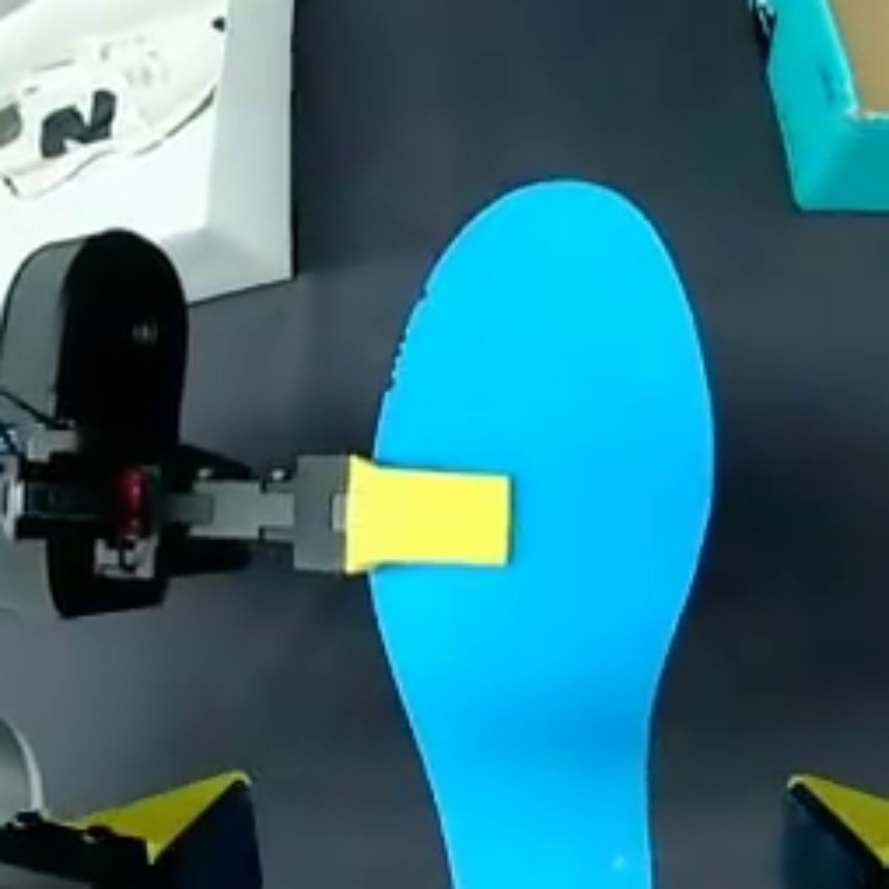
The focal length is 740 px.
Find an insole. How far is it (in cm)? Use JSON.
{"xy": [551, 351], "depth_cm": 18.5}
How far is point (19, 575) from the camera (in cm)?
16.1
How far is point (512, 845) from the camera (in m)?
0.19
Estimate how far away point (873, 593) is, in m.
0.50
